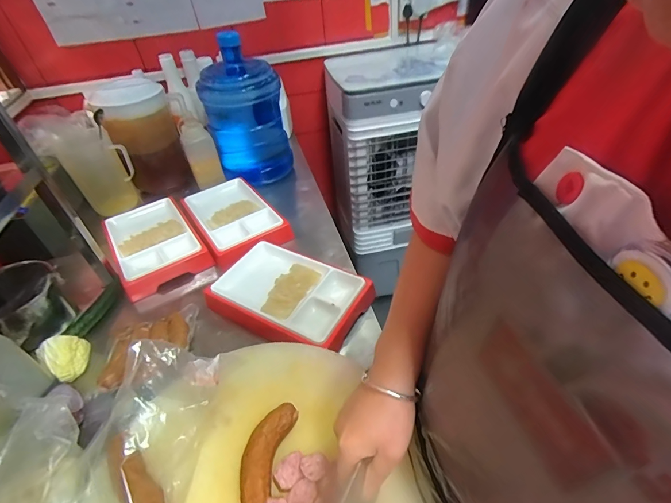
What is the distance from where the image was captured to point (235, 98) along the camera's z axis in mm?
878

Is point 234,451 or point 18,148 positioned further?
point 18,148

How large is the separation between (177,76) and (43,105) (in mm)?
336

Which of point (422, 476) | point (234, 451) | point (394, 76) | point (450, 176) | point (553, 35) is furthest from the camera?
point (394, 76)

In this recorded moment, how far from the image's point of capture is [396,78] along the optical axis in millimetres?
1075

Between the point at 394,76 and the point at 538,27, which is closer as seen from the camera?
the point at 538,27

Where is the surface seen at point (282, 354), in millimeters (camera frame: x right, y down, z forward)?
(-85, 164, 571)

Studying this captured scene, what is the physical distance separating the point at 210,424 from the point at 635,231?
50.8cm

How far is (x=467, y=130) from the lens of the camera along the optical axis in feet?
0.901

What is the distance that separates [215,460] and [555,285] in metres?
0.459

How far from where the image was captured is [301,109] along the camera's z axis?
50.64 inches

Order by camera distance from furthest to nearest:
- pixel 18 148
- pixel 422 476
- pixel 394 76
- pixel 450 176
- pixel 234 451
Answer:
pixel 394 76
pixel 18 148
pixel 234 451
pixel 422 476
pixel 450 176

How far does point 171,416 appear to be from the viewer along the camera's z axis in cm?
43.6

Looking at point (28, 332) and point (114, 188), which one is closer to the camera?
point (28, 332)

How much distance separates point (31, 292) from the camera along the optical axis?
626 mm

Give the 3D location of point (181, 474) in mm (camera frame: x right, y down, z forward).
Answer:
(-188, 272, 436)

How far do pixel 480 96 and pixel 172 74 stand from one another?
1.023 metres

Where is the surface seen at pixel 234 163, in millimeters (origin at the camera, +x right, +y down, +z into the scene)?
(-290, -254, 1030)

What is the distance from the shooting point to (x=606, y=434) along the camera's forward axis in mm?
163

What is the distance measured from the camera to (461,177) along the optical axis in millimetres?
293

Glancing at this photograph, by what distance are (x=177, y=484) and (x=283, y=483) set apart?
0.409 ft

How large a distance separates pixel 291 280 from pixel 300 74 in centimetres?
82.3

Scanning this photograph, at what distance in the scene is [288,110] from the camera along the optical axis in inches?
48.61
